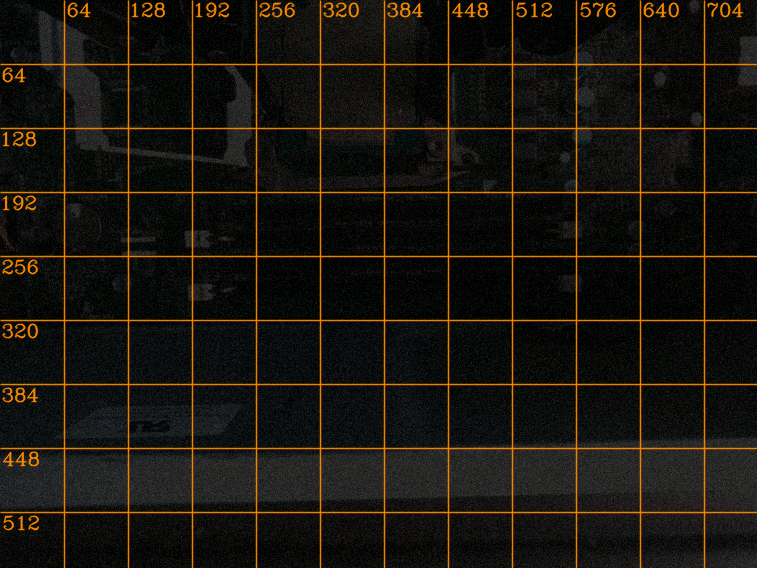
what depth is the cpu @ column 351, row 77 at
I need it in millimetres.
The cpu @ column 351, row 77 lies at roughly 148 millimetres from the camera.
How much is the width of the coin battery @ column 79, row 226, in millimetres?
The coin battery @ column 79, row 226 measures 22 millimetres across.
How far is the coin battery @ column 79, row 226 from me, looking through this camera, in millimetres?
Along the camera's viewing axis, the coin battery @ column 79, row 226 is 189 millimetres out.
